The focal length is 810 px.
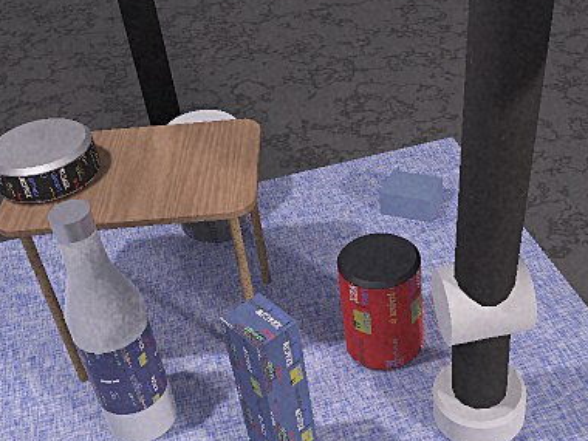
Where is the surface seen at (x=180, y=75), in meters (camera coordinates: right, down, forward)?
(-0.392, -0.505, 2.867)

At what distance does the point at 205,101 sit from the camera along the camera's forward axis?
2698 millimetres

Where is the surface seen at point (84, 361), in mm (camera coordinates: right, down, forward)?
(-167, 112, 665)

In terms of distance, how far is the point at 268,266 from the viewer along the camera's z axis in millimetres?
850

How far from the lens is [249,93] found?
270.8 centimetres

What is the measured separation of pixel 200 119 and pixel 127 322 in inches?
12.47

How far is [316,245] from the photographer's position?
0.903 m

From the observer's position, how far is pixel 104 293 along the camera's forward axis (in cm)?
62.7

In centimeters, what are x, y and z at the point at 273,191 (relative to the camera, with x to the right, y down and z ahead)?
(-2.5, -3.6, 99.5)

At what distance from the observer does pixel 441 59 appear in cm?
275.5

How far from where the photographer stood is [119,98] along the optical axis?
277.8cm

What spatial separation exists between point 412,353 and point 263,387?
0.665 ft

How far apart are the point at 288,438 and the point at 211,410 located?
0.415 feet

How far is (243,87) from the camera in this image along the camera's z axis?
274.6cm

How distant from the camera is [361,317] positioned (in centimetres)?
70.9
